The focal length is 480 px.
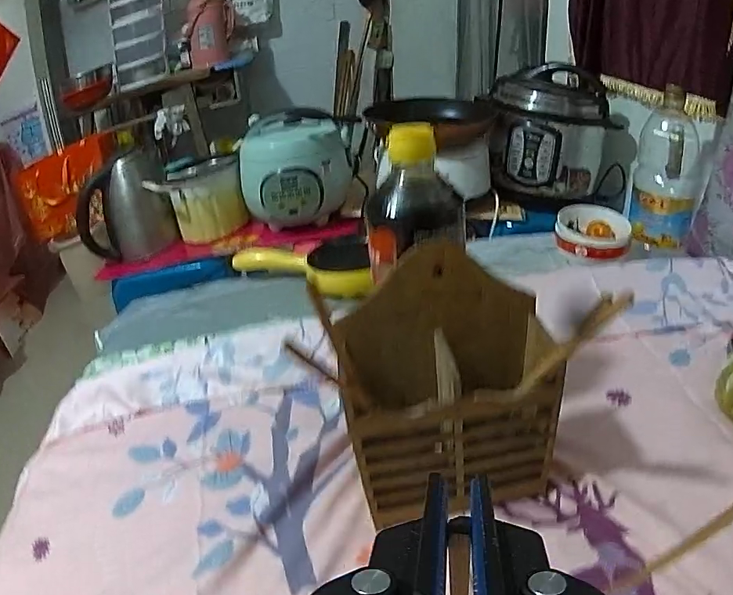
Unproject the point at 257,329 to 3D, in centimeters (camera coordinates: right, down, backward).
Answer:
(-14.2, 3.8, -61.3)

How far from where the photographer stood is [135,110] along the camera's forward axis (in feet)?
6.00

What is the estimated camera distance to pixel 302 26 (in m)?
2.06

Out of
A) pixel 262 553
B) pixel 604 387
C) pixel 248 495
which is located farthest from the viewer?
pixel 604 387

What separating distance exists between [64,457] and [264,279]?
0.43 meters

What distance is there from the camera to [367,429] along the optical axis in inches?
11.63

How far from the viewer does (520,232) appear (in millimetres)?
900

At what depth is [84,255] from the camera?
169.7cm

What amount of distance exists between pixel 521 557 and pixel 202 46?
2115 millimetres

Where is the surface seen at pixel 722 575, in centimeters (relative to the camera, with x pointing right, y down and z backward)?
(25.5, 19.9, -23.6)

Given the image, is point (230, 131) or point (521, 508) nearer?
point (521, 508)

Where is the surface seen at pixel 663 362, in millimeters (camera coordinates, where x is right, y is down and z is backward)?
(327, 65, -457)

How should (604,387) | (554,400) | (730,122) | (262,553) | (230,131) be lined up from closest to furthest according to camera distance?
(554,400), (262,553), (604,387), (730,122), (230,131)

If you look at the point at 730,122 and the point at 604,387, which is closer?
the point at 604,387

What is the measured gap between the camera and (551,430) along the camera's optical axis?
0.31m

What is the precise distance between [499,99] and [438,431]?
2.648 ft

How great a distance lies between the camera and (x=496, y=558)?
7.7cm

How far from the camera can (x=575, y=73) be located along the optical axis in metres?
0.84

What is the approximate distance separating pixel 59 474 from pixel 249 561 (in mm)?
275

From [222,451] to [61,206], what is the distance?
173.4 centimetres

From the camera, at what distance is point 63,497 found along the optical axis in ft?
1.31

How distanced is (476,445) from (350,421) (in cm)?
9.2

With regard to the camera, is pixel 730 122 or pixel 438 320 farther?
pixel 730 122
